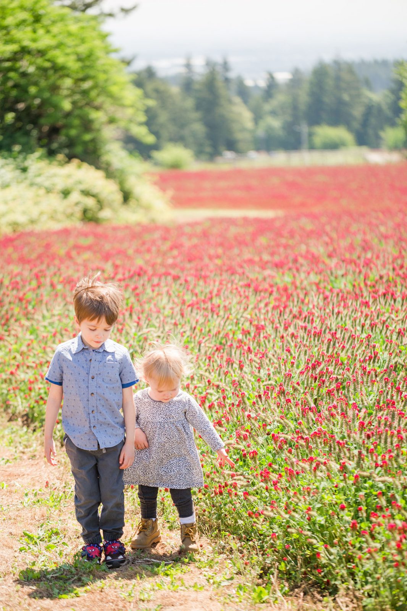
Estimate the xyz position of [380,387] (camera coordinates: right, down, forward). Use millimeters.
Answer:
(1036, 481, 3295)

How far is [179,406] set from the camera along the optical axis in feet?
9.96

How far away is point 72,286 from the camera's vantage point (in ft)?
21.4

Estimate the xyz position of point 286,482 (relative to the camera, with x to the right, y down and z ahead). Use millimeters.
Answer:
(424, 900, 2869)

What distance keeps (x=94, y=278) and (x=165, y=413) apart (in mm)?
817

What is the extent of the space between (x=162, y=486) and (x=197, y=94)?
80419 mm

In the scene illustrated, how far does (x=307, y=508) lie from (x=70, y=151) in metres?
15.6

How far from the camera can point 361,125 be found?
45656 mm

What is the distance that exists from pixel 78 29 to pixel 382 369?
590 inches

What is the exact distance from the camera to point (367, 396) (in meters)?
3.37

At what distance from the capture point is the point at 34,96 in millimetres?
14930

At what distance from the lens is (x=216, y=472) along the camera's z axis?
332cm

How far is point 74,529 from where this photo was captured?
11.1ft

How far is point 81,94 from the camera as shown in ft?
53.0

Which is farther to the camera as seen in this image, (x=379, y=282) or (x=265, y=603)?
(x=379, y=282)

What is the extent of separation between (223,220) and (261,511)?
33.9 ft

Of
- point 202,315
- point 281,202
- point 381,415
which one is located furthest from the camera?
point 281,202

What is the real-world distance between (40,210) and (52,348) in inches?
297

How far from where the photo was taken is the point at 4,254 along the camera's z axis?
8.24m

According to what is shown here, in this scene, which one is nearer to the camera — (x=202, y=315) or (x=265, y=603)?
(x=265, y=603)

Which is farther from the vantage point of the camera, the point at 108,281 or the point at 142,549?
the point at 108,281

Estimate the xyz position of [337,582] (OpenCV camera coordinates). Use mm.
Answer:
(580, 1196, 2439)

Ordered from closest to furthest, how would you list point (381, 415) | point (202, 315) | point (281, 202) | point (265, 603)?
point (265, 603)
point (381, 415)
point (202, 315)
point (281, 202)
